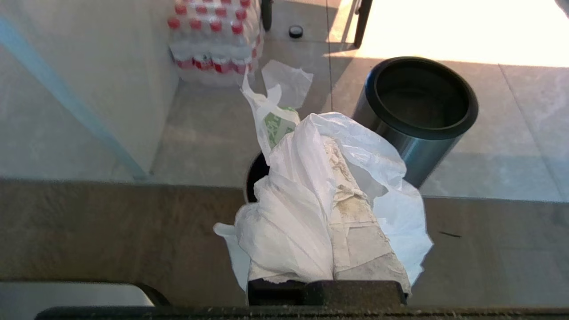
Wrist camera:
**What distance is the spot at pixel 430,120 from the camera at?
[A] 0.596 m [B] 0.272 m**
[A] 0.596 m

**Estimate the camera's range to the spot at pixel 220,150.
[A] 0.397 m [B] 1.816 m [C] 0.849 m**
[C] 0.849 m

**Give me the depth of the spot at pixel 463,27.
[A] 1.159 m [B] 0.203 m [C] 0.363 m [D] 0.649 m**
[A] 1.159 m

**Need to know if the spot at pixel 429,92 is further from the camera than the spot at pixel 488,44.
[A] Yes [B] No**
[B] No

**Measure the straight-line distance from the spot at pixel 220,150 to the spot at pixel 488,44.
[A] 2.898 m [B] 1.106 m [C] 1.790 m [D] 0.683 m**
[B] 1.106 m

**depth from camera for the spot at pixel 444,56
[A] 0.279 m [B] 1.070 m [C] 2.097 m [D] 0.546 m**
[B] 1.070 m

**I want to know how far the spot at pixel 446,262 is from the camera.
[A] 0.989 m [B] 0.694 m**
[B] 0.694 m

